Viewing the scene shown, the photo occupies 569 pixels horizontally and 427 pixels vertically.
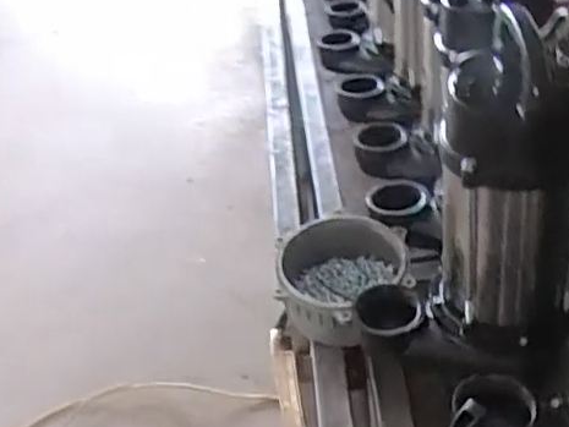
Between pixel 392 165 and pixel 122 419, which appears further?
pixel 122 419

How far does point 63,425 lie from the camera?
208.4cm

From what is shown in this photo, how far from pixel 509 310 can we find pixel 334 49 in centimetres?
78.0

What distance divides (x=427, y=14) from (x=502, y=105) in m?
0.329

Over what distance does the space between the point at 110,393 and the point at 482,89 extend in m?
1.701

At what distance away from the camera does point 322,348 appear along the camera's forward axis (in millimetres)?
903

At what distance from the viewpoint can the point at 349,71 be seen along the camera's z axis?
4.486 ft

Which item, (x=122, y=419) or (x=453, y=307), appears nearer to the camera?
(x=453, y=307)

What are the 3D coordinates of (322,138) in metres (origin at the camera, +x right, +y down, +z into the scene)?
(0.066, -0.130, 1.339)

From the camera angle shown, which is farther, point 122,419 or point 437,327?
point 122,419

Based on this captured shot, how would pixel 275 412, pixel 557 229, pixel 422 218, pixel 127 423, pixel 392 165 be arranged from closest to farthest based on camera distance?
1. pixel 557 229
2. pixel 422 218
3. pixel 392 165
4. pixel 275 412
5. pixel 127 423

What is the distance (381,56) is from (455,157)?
0.689 m

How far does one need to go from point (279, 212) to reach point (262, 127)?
178.0cm

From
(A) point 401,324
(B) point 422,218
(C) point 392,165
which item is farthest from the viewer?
(C) point 392,165

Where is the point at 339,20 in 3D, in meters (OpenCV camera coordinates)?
(0.108, -0.379, 1.505)

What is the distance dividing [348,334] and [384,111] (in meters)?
0.453

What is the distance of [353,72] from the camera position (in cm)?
136.1

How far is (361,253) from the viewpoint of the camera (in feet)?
3.125

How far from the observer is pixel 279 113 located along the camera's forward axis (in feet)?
4.546

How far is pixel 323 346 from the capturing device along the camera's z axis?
2.953 feet

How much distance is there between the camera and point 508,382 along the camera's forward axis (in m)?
0.681

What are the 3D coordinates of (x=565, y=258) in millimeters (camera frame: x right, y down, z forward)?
(250, 40, 671)

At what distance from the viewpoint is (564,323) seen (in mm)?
708
